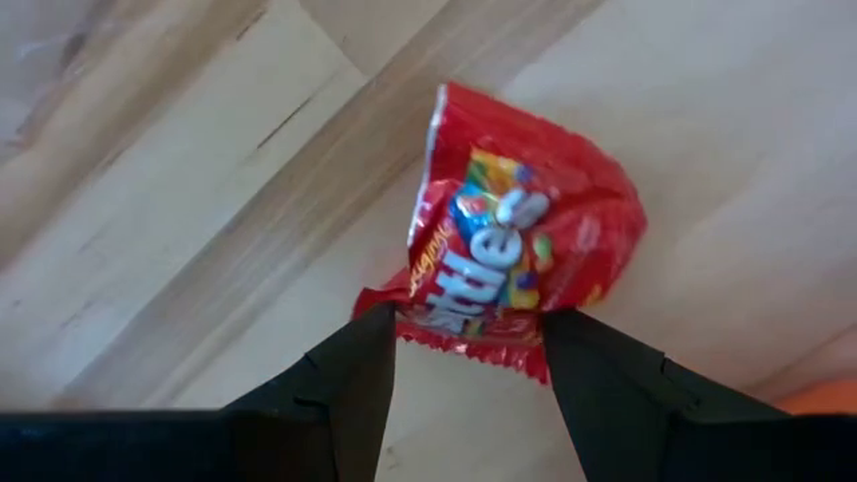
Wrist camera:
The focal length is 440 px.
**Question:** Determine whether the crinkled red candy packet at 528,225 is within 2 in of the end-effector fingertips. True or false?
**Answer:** true

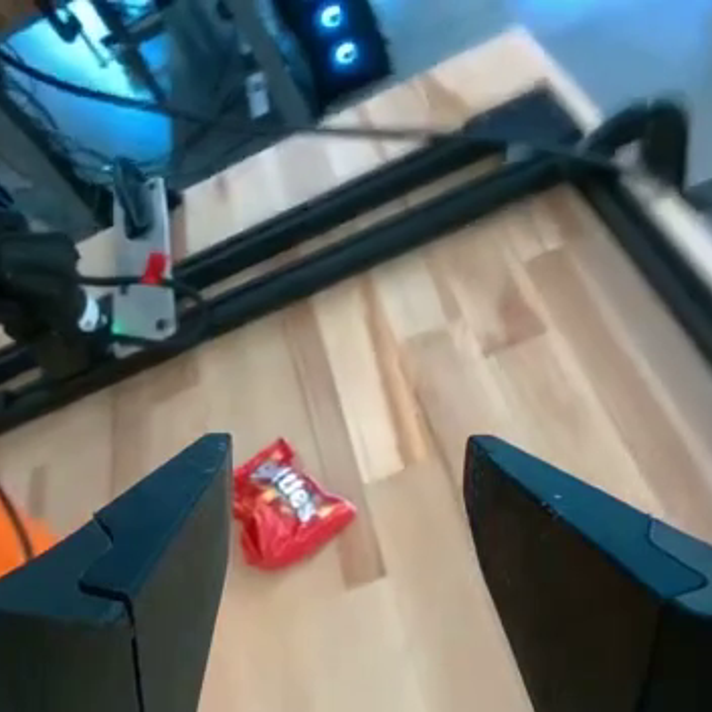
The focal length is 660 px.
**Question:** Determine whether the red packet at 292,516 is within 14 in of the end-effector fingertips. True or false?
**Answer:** true

